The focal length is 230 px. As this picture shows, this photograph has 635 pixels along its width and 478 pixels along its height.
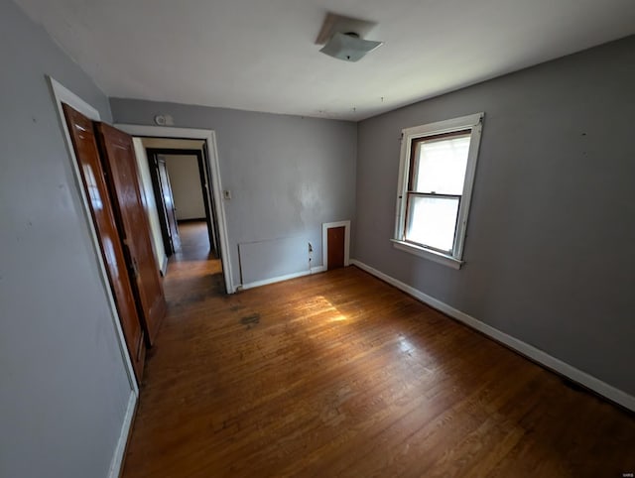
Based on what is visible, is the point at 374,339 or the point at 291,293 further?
the point at 291,293

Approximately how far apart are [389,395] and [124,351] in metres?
1.92

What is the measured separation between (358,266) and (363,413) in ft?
8.51

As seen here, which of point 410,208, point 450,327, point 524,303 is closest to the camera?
point 524,303

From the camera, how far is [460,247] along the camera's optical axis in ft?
7.88

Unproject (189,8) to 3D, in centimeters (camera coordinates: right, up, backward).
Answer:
(-62, 111, -111)

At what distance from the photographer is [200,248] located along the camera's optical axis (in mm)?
5395

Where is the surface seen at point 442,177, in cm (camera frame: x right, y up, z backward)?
(139, 69, -258)

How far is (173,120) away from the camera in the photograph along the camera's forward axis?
99.7 inches

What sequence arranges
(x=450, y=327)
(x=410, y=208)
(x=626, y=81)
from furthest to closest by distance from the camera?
(x=410, y=208)
(x=450, y=327)
(x=626, y=81)

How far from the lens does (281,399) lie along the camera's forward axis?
1686mm

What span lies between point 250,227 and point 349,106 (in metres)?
1.98

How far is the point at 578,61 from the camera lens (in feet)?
5.10

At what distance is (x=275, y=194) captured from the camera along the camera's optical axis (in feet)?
10.6

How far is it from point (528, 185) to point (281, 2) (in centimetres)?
215

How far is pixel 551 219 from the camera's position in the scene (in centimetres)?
178

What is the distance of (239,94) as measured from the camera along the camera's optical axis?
2303 millimetres

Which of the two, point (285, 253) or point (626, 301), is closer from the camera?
point (626, 301)

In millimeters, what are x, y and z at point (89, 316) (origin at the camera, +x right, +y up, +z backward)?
(-1236, -423, -1257)

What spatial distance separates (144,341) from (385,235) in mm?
3051

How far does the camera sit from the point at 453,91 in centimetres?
229

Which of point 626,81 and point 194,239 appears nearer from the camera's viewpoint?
point 626,81

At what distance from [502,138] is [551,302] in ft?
4.62
